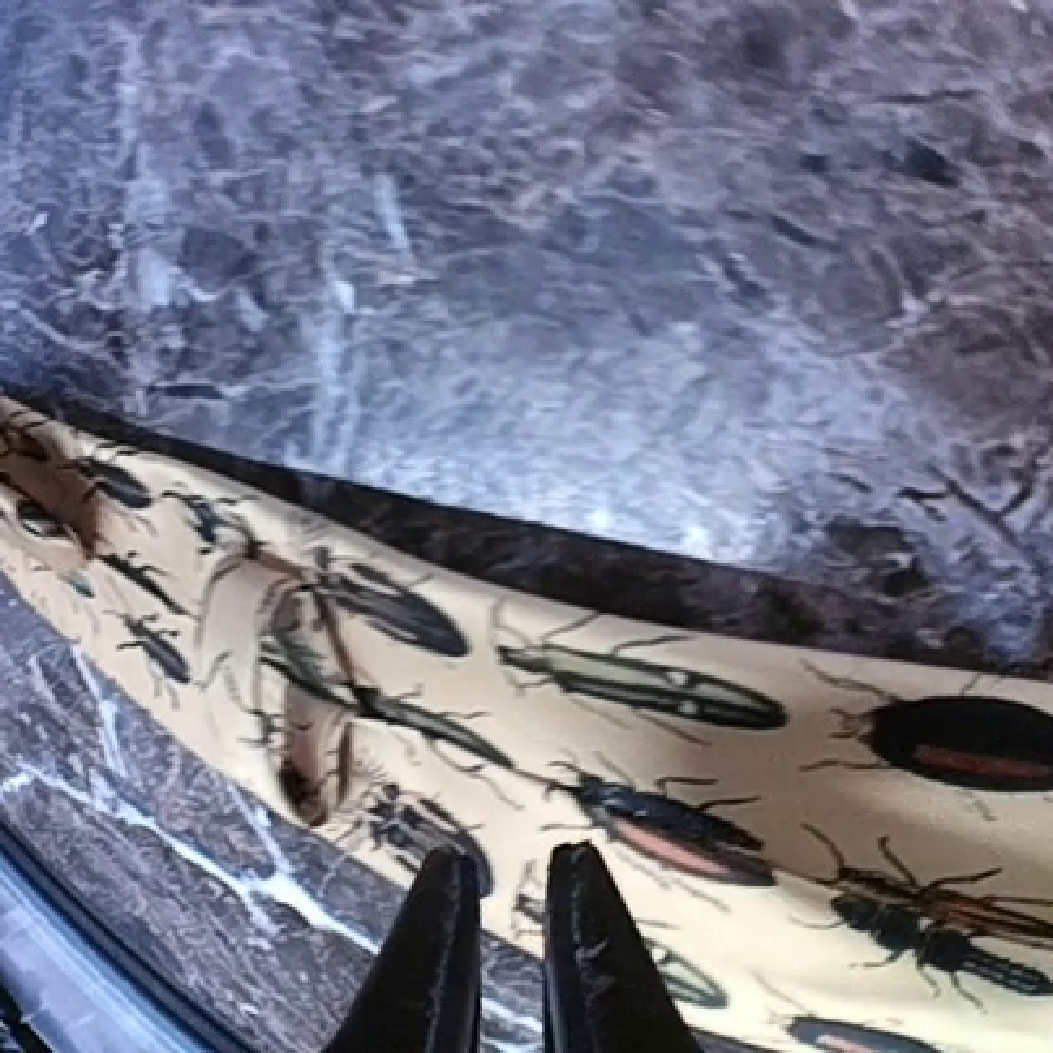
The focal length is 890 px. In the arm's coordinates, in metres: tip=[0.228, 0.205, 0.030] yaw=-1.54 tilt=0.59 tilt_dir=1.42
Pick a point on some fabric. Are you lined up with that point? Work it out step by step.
Fabric: pixel (871, 856)
Where the gripper would land: (585, 797)
Gap right in the picture: about 0.036 m
Gap up in the picture: about 0.008 m (measured parallel to the ground, though from here the point appears below the landing spot)
Picture right, in the arm's axes = (cos(yaw), sin(yaw)) = (cos(-1.54), sin(-1.54)) = (0.031, -1.000)
Picture up, in the arm's axes = (-sin(yaw), cos(yaw)) = (1.000, 0.031)
Move = gap right * picture right + gap up * picture up = 0.036 * (0.031, -1.000) + 0.008 * (1.000, 0.031) = (0.009, -0.036) m
New position = tip + move = (0.228, 0.205) + (0.009, -0.036) = (0.237, 0.169) m
Length of the move = sqrt(0.009^2 + (-0.036)^2) = 0.037 m
Lined up (within 0.02 m)? 0.037 >= 0.02, so no
